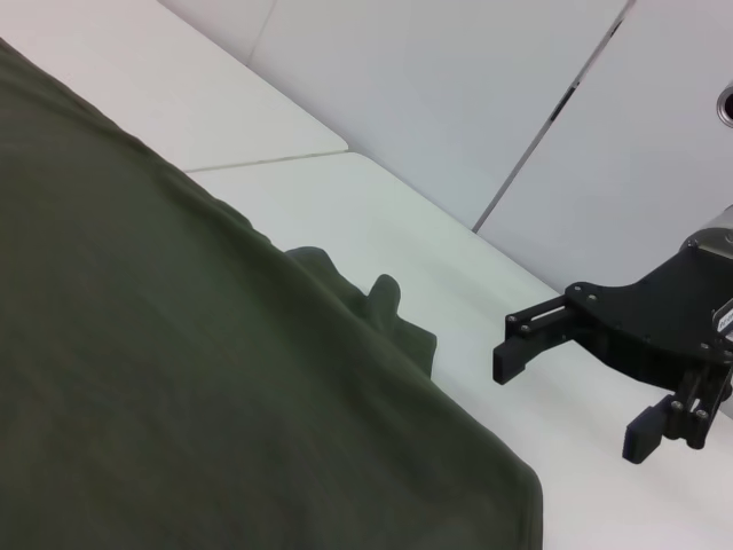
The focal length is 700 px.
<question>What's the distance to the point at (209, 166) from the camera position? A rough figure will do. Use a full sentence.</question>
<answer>The camera sees the point at (209, 166) at a depth of 628 mm.</answer>
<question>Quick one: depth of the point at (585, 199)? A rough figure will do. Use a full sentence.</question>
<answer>Relative to the camera, the point at (585, 199) sits at a depth of 799 mm.</answer>
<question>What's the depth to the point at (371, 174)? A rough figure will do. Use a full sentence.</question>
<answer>The depth of the point at (371, 174) is 843 mm.</answer>
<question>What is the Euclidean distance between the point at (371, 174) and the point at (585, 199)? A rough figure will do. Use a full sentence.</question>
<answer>Between the point at (371, 174) and the point at (585, 199), the distance is 250 mm.</answer>
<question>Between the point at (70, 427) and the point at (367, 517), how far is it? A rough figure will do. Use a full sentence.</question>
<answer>In the real scene, the point at (367, 517) and the point at (70, 427) are separated by 157 mm, point to point.</answer>
